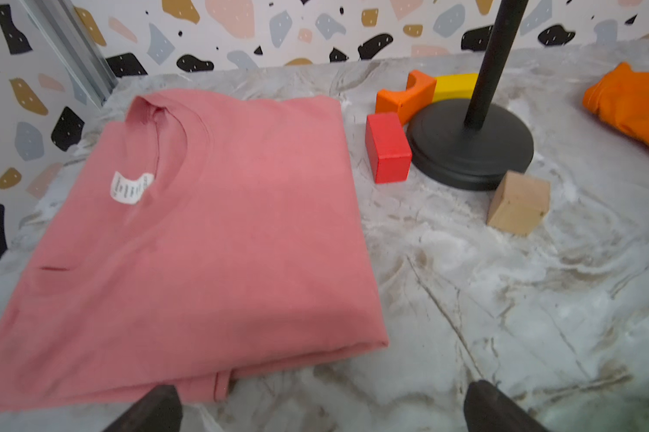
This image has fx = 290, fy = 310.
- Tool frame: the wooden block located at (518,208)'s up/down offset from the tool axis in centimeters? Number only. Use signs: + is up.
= 1.0
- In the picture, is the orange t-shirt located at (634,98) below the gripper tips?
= no
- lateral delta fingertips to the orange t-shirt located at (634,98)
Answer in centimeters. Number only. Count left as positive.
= -29.6
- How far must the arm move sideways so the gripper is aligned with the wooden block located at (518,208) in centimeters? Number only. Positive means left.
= -13.4
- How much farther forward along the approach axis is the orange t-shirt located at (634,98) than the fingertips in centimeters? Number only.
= 23.9
